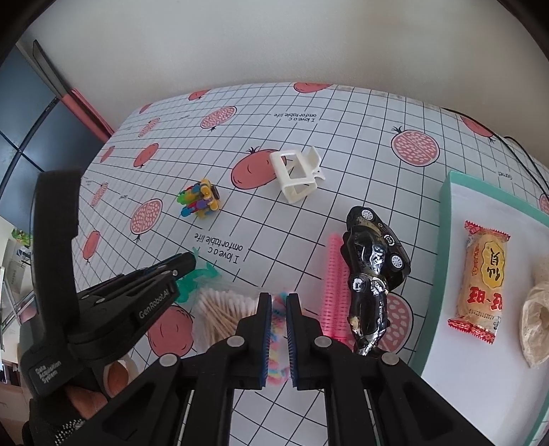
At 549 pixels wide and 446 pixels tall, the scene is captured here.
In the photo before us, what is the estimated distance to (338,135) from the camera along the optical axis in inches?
10.00

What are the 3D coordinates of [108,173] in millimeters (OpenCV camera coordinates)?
(-424, -139, 433)

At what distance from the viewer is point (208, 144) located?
0.32 metres

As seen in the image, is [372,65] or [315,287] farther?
[372,65]

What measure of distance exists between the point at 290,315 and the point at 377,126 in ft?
0.86

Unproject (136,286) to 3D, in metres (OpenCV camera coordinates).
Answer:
(-0.086, 0.038, 0.112)

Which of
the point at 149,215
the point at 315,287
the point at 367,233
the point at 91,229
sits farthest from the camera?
the point at 91,229

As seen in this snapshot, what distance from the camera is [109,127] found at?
109.1 cm

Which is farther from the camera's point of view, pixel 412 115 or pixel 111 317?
pixel 412 115

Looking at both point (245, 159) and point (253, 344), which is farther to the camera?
point (245, 159)

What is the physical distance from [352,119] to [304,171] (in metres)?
0.13

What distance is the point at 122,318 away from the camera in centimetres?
7.8

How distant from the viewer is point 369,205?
19.9 centimetres

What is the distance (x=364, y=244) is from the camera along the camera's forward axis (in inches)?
5.31

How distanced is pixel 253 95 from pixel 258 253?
318 millimetres

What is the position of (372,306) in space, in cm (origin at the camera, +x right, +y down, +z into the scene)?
(6.2, 5.2, 12.1)

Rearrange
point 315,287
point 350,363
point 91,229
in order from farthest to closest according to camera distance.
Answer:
point 91,229 > point 315,287 > point 350,363

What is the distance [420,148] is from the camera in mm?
213

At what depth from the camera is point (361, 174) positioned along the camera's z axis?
0.22m

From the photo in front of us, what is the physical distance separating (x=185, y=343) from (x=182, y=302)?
44 mm

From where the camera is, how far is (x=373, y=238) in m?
0.13

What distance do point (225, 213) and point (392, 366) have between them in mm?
220

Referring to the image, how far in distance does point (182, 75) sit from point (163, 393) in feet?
2.40
